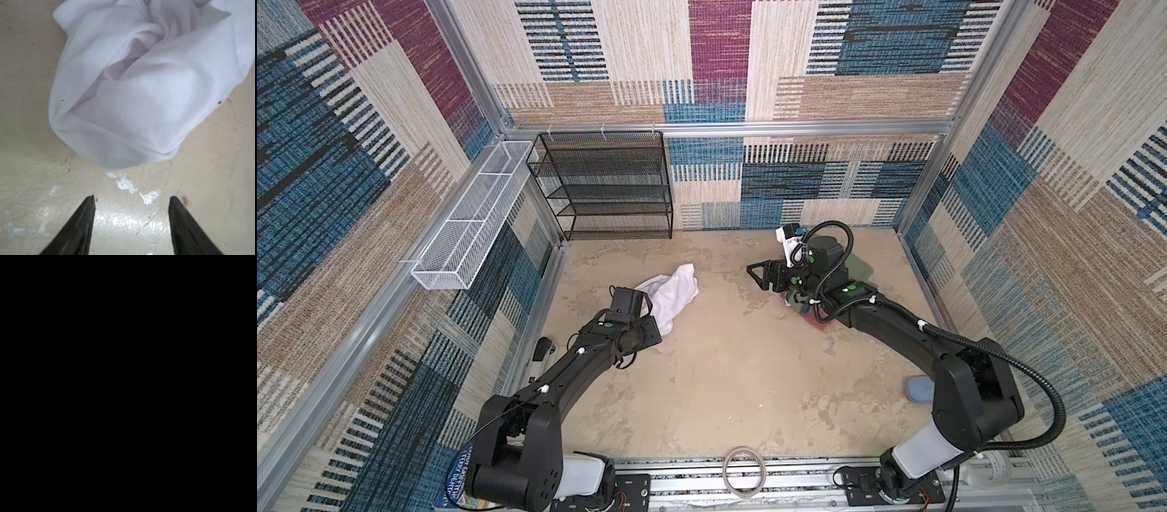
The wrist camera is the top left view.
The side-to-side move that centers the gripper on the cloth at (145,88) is 1.0 centimetres right.
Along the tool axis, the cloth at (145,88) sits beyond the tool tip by 3.2 centimetres.
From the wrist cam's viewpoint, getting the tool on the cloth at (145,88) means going up.
